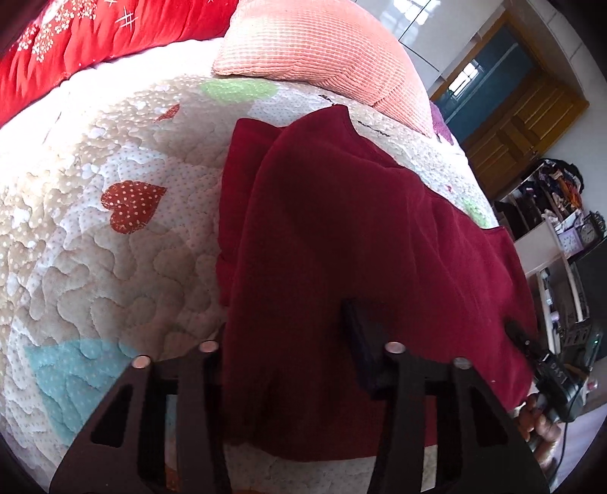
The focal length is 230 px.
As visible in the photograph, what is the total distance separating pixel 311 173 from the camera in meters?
0.129

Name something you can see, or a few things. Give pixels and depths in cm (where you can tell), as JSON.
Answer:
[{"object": "salmon pillow", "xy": [323, 49], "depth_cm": 21.5}, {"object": "dark red garment", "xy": [342, 243], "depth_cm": 12.3}, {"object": "red duvet", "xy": [75, 42]}]

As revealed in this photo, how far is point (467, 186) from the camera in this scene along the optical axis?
0.391m

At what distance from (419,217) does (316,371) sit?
151 mm

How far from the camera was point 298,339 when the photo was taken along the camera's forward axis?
9.8cm

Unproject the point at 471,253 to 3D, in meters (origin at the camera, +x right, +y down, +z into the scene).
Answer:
(0.178, 0.004, 0.196)

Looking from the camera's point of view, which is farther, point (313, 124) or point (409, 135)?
point (409, 135)

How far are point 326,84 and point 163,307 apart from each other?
1.174 feet

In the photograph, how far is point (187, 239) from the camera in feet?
0.406

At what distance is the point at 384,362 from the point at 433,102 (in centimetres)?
287.2

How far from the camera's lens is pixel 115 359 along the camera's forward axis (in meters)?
0.077

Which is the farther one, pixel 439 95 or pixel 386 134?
pixel 439 95

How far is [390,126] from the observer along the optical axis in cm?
34.4

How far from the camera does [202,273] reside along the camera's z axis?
119 millimetres

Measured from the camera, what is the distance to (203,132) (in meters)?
0.170

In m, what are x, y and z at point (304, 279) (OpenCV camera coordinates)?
(0.002, 0.014, 0.109)

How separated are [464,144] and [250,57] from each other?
3.250 m
